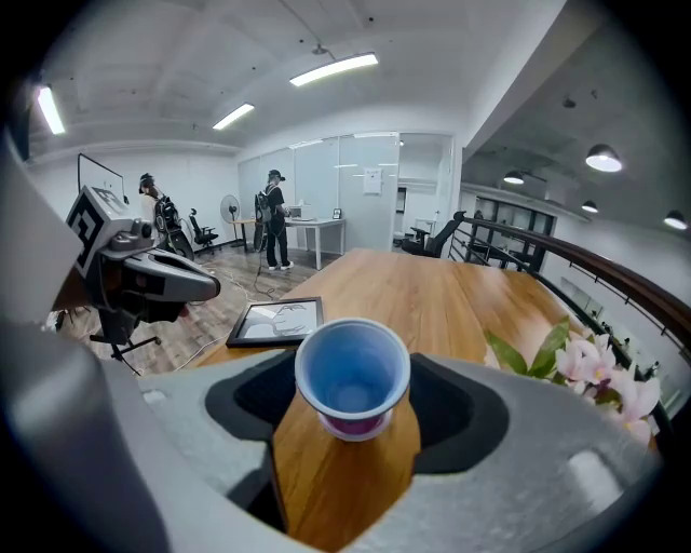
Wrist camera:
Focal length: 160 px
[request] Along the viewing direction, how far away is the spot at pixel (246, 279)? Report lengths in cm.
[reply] About 226.8 cm.
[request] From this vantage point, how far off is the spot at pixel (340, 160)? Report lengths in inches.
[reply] That's 108.6 in.
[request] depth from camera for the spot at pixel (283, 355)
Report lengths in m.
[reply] About 0.079 m from the camera.
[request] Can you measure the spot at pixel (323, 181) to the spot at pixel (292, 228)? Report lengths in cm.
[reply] It's about 133.4 cm.
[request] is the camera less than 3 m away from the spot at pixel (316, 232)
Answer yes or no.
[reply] Yes
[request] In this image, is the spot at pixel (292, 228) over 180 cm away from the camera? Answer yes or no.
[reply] Yes
